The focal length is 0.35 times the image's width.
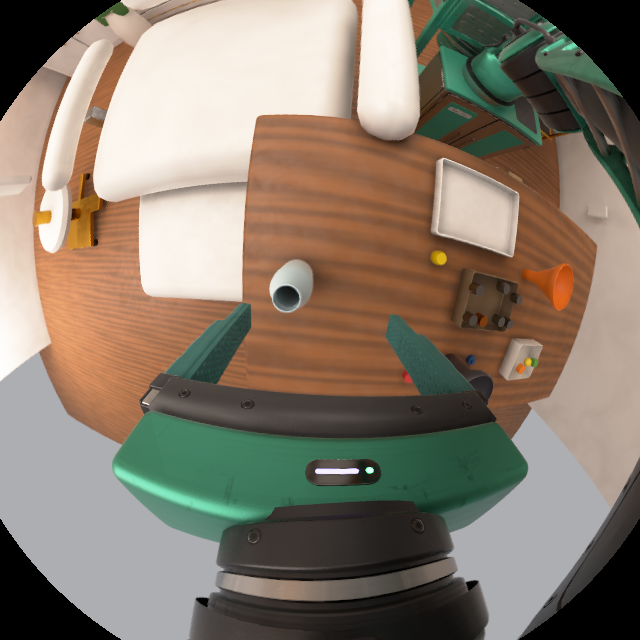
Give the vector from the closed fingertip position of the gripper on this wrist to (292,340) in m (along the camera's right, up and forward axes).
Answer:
(-0.064, -0.047, 0.316)

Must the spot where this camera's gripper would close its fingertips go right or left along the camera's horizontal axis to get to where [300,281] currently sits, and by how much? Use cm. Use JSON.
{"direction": "left", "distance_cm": 2.9}

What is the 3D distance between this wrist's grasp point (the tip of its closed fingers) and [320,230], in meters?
0.292

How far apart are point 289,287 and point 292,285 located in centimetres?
18.4

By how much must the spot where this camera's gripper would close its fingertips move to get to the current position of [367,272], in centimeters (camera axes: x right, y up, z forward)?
(10.1, 10.2, 26.2)

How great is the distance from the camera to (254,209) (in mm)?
416

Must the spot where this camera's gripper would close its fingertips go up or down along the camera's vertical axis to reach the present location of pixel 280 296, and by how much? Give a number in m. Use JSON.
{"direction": "up", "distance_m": 0.043}

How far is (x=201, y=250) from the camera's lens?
703mm

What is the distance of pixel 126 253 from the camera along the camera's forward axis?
113.3cm

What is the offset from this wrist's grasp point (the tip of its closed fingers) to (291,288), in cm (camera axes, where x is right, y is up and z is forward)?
(-6.1, 6.8, 26.8)

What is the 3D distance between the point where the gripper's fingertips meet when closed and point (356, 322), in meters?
0.314

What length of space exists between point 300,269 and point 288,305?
6.6 cm

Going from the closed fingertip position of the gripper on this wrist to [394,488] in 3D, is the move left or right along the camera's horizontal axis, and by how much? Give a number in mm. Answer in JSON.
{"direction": "right", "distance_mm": 18}

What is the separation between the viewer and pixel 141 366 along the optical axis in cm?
146.1

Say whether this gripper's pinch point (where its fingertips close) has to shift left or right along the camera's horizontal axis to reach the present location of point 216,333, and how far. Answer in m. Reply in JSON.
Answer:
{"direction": "left", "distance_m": 0.067}

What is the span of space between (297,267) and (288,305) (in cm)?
6.6

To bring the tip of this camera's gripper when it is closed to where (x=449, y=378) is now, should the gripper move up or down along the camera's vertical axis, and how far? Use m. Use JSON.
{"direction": "down", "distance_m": 0.032}

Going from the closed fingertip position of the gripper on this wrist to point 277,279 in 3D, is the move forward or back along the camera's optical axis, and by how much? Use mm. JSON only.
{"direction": "forward", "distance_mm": 118}

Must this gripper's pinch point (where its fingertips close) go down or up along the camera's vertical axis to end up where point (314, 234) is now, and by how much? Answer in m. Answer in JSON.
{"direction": "up", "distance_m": 0.175}

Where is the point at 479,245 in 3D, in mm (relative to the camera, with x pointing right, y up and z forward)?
(370, 173, 416)
